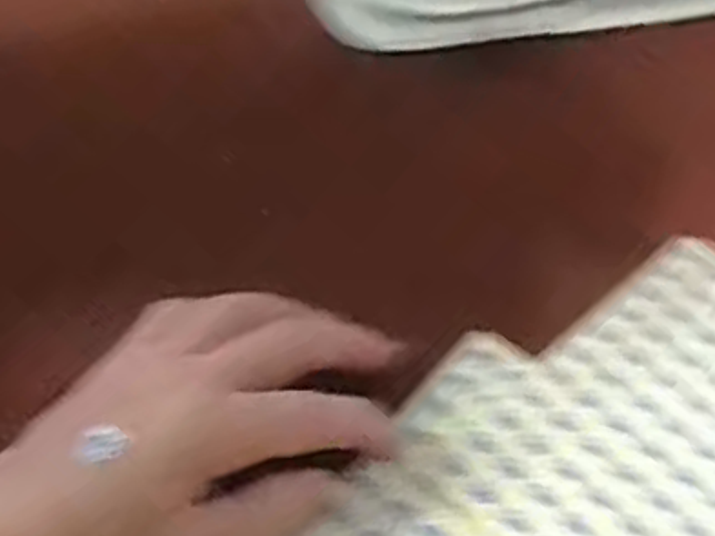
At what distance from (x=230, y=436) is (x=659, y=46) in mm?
305

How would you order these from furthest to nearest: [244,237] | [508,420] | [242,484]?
1. [244,237]
2. [508,420]
3. [242,484]

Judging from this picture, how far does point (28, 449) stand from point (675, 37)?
36.0 cm

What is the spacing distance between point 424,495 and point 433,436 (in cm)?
2.4

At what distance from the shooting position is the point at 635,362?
0.41m

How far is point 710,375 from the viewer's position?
40.3 cm

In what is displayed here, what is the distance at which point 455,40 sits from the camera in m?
0.51

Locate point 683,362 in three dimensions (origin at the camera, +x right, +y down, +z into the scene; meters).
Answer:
(0.120, 0.035, 0.405)

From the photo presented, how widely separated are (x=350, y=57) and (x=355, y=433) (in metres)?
0.20

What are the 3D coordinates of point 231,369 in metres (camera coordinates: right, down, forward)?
(-0.040, 0.033, 0.352)

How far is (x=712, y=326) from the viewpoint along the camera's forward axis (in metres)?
0.42

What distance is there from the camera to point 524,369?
401mm

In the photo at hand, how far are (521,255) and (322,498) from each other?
0.19m

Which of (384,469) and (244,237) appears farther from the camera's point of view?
(244,237)

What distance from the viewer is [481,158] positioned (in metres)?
0.51

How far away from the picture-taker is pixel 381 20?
19.42 inches

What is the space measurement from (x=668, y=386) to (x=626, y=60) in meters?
0.19

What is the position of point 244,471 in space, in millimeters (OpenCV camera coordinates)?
(-35, 64, 344)

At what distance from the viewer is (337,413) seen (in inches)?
14.44

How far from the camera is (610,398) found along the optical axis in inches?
15.51

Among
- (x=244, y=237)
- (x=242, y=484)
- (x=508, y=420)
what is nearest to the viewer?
(x=242, y=484)

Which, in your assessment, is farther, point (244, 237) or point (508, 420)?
point (244, 237)
